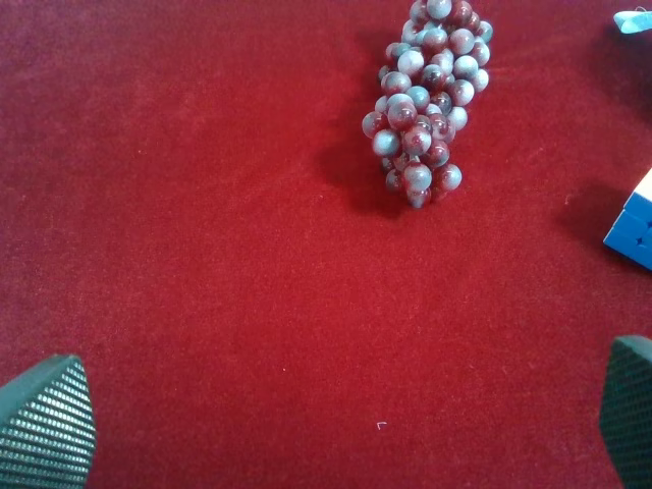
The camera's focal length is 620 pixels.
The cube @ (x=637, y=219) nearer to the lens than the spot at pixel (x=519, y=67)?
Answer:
yes
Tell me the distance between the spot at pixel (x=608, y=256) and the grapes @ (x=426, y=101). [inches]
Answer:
6.3 in
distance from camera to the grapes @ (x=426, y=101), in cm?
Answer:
40.9 cm
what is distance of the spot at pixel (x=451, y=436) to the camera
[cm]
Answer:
34.8 cm
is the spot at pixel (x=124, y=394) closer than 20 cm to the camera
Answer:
no
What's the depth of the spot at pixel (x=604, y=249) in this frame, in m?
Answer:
0.419 m
